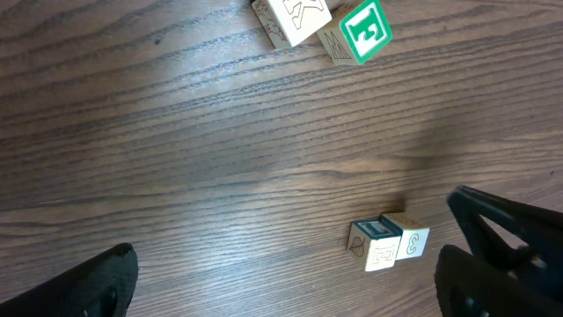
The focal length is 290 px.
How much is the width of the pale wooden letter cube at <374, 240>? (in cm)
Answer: 4.1 cm
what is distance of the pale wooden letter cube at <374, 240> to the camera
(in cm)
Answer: 22.7 cm
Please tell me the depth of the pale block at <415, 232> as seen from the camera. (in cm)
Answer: 24.2 cm
